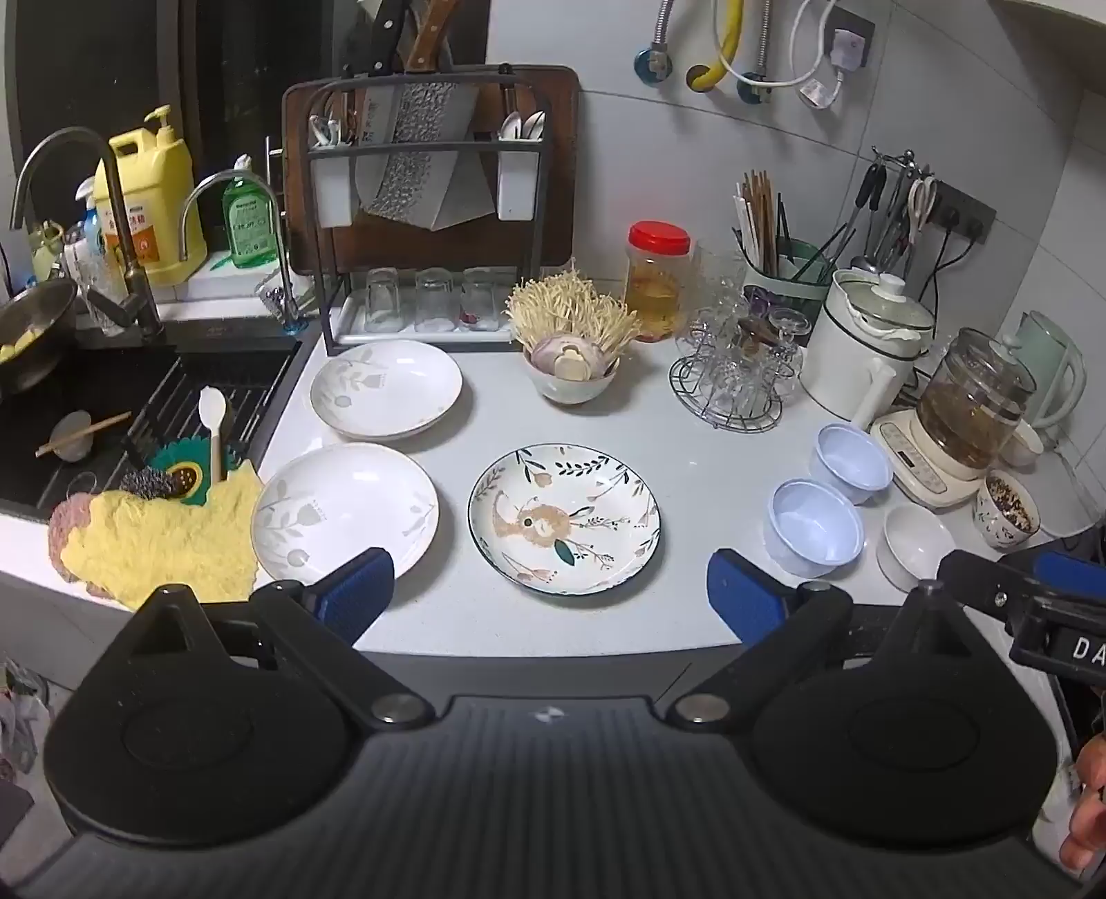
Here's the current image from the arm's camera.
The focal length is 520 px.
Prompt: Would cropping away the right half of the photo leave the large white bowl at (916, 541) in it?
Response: no

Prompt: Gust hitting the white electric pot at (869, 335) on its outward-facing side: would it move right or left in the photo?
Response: left

